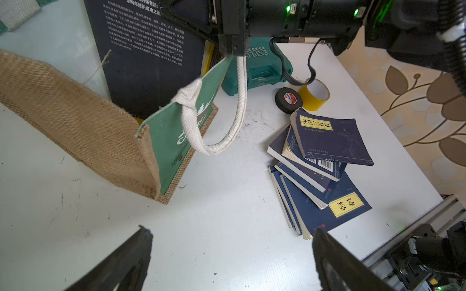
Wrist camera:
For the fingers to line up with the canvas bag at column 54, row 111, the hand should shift 15.6cm to the left.
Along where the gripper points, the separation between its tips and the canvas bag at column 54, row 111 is 7.7cm.
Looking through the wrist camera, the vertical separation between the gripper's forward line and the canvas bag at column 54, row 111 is 4.8cm up.
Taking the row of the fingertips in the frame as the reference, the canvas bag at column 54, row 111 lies above it.
